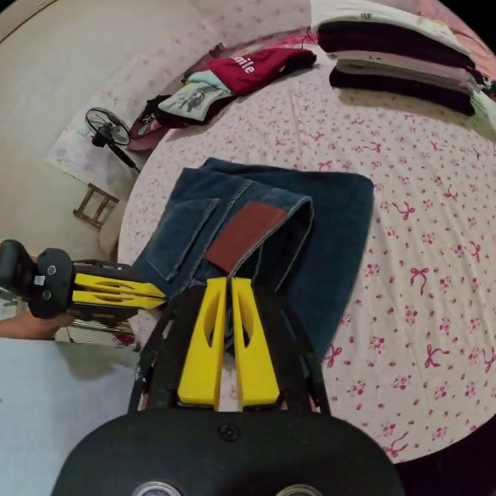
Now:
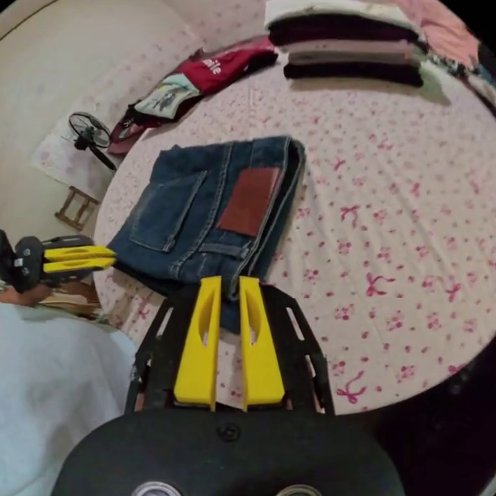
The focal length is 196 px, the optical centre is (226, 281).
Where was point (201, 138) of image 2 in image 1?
[240, 149]
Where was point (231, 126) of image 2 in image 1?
[277, 139]
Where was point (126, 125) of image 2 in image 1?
[145, 121]
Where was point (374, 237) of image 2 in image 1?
[438, 306]
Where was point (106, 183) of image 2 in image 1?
[127, 183]
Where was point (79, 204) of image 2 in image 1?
[98, 202]
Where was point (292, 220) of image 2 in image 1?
[361, 275]
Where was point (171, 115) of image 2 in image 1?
[200, 117]
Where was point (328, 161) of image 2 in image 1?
[396, 205]
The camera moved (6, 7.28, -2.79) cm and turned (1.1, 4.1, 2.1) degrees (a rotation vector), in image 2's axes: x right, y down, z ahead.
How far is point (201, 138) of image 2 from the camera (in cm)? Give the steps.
Same point in image 1: (240, 149)
Lens distortion: too large to triangulate
Estimated depth ≈ 43.4 cm
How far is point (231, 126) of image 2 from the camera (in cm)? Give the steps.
Same point in image 1: (277, 139)
Lens distortion: too large to triangulate
Estimated depth ≈ 38.7 cm
